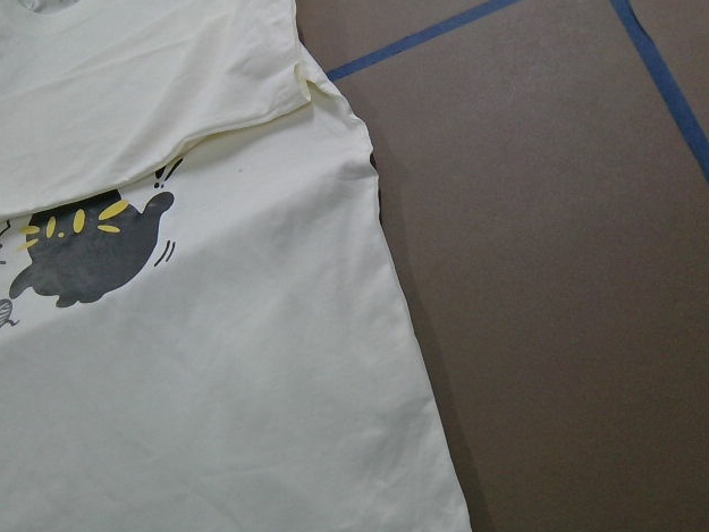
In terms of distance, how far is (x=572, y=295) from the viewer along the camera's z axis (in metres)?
0.283

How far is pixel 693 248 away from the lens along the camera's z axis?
270 millimetres

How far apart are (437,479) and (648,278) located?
152mm

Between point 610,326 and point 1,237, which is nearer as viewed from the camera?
point 610,326

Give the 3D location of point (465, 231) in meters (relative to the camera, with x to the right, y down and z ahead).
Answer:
(0.066, -0.020, 0.313)

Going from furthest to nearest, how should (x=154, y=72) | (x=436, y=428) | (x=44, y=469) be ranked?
(x=154, y=72) → (x=44, y=469) → (x=436, y=428)

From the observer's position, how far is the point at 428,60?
35.7 centimetres

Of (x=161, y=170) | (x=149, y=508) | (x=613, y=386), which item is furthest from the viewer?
(x=161, y=170)

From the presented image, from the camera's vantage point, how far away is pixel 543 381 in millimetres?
276

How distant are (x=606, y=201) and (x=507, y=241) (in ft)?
0.187

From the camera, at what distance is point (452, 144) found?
0.333 m

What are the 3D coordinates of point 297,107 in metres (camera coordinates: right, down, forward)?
(-0.041, -0.116, 0.382)

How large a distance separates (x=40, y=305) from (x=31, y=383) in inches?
2.34

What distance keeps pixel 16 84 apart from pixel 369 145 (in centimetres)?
38.5

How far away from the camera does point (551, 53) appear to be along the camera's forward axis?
1.076 feet

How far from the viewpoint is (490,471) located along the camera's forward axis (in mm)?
272

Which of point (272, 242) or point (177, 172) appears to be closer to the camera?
point (272, 242)

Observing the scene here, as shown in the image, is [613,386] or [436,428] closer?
[613,386]

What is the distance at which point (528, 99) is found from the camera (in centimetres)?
32.4

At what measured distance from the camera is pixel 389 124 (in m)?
0.353

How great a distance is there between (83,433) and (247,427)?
127 mm

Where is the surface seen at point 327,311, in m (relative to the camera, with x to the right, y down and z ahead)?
(-0.017, 0.028, 0.326)

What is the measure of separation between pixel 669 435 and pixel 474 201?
0.517 feet
